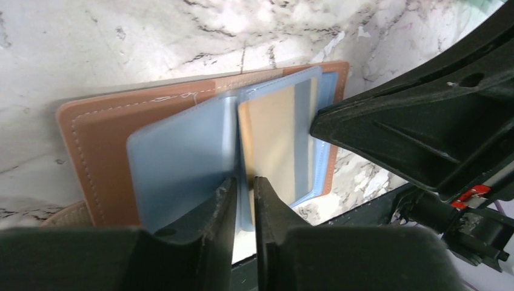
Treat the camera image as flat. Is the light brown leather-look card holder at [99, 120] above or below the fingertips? above
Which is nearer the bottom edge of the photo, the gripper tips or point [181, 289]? point [181, 289]
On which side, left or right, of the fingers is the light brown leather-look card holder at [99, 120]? left
